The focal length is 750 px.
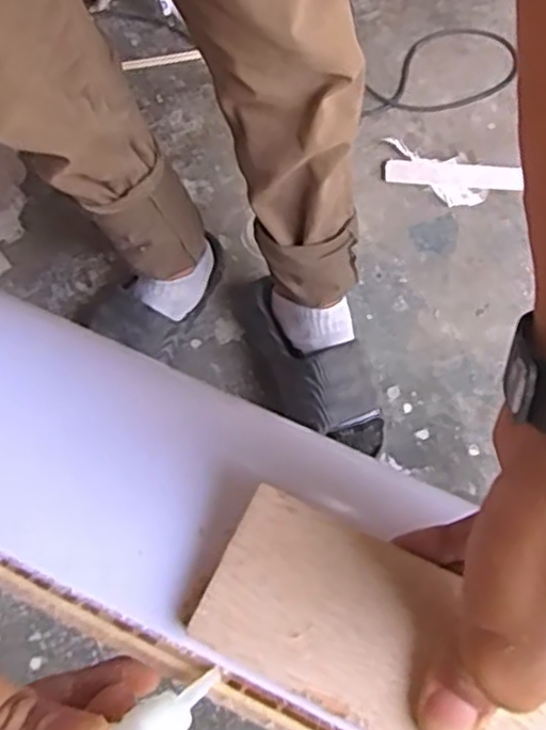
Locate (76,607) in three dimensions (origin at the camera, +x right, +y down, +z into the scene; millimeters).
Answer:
(-66, 81, 264)

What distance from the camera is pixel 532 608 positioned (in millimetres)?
180

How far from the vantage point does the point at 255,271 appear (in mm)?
1041

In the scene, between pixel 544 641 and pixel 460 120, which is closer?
pixel 544 641

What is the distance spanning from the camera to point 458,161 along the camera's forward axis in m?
1.08

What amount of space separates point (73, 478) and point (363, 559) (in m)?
0.11

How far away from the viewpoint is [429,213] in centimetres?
105.1

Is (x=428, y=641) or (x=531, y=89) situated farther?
(x=428, y=641)

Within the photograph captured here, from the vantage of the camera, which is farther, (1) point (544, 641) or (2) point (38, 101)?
(2) point (38, 101)

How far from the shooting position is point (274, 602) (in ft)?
0.83

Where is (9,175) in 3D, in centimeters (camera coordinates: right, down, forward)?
(-38.3, -27.8, 110.9)

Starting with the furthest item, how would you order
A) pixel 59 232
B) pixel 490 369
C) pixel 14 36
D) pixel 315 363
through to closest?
pixel 59 232, pixel 490 369, pixel 315 363, pixel 14 36

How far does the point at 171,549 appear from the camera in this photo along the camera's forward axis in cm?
27.6

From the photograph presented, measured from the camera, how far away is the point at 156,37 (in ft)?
3.95

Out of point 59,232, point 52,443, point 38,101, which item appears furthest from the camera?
point 59,232

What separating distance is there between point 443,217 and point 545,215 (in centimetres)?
90.2

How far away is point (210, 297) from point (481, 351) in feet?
1.21

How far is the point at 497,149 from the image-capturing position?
1.10m

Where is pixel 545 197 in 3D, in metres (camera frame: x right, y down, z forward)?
(0.068, -0.042, 0.179)

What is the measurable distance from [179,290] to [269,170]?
0.927ft

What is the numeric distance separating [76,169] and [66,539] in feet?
1.57

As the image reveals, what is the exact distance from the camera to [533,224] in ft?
0.62

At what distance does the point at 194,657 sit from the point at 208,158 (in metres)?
0.94
